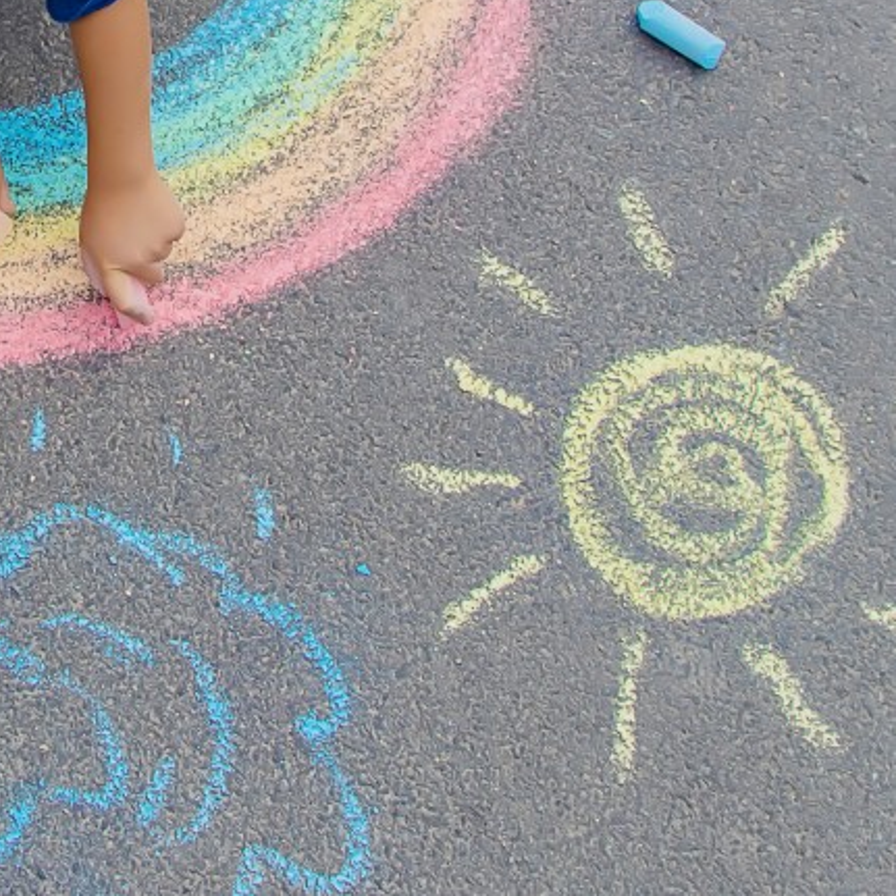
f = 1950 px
Give your best guess for how wide the blue chalk stick seen at (680, 34) is. (Unit: feet)
Answer: 0.1 ft
